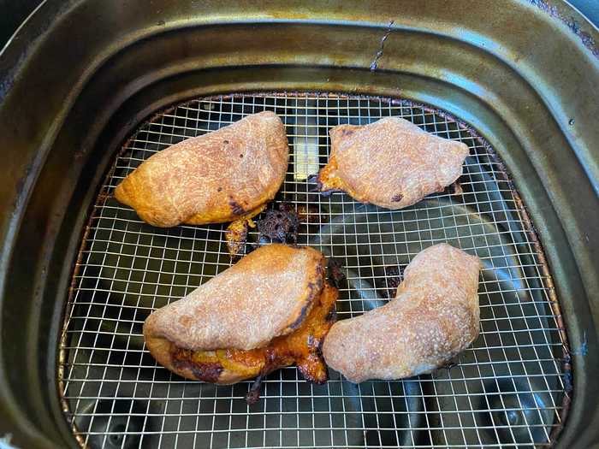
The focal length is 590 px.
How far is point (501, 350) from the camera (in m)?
0.24
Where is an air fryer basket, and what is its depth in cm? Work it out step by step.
Pixel: (366, 256)
Edge pixels: (71, 303), (559, 311)
Span in pixels = √((559 - 71)² + (311 - 303)²) = 488 px
Real span ≈ 20.5 cm
Distance = focal length × real span / span in pixels = 590 × 20.5 / 488 = 24.8 cm
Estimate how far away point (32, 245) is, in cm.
22.8
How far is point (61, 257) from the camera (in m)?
0.24
